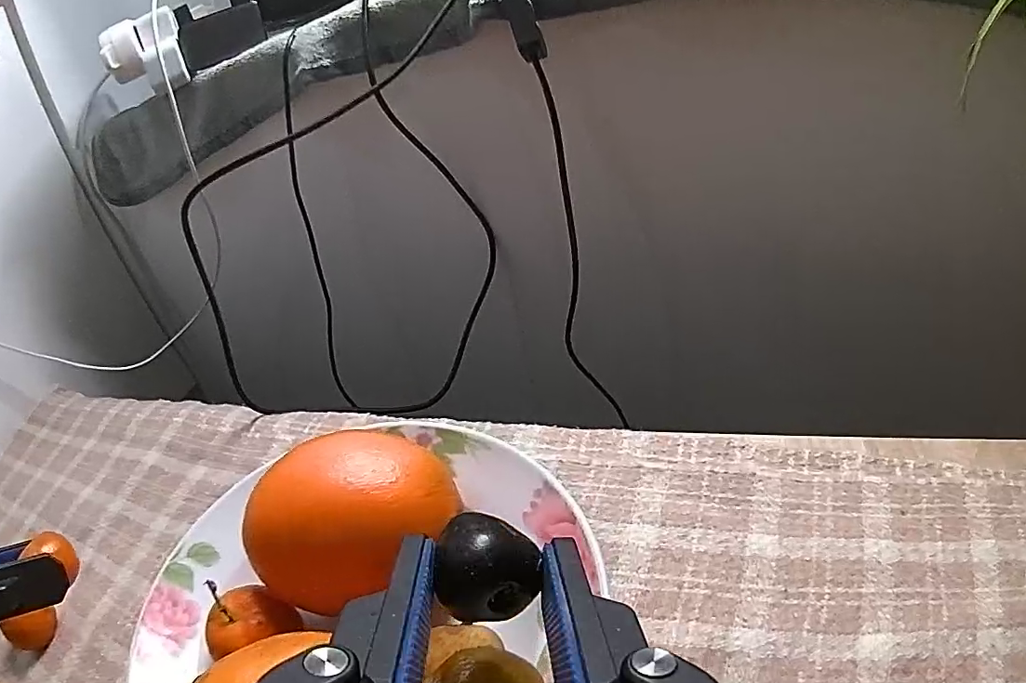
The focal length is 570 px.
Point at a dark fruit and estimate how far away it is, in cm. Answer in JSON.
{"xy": [485, 561], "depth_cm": 11.6}
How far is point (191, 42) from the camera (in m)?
0.32
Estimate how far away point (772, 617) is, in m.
0.17
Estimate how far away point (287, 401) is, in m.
0.57
